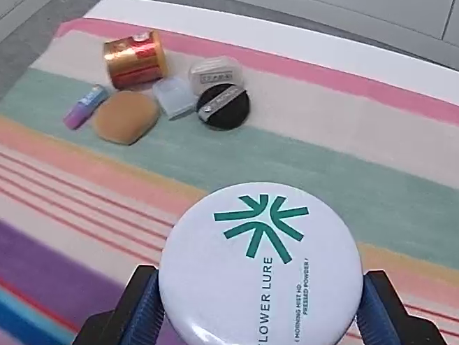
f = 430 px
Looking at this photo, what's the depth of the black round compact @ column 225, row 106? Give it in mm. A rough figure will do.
420mm.
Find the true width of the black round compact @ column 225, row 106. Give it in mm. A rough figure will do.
52mm.
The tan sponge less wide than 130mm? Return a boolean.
True
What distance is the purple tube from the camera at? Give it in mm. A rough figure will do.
433mm.
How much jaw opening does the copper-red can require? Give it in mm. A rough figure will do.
62mm.
